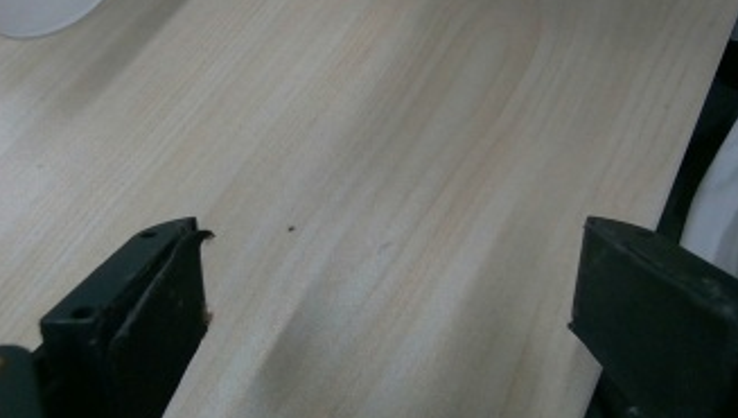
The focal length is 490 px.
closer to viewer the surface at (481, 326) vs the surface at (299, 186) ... The surface at (481, 326)
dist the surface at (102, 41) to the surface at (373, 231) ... 5.2 inches
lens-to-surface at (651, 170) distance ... 5.3 inches
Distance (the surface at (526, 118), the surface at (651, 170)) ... 1.4 inches
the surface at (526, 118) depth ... 5.8 inches
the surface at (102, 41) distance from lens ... 7.2 inches
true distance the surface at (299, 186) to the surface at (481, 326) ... 2.5 inches
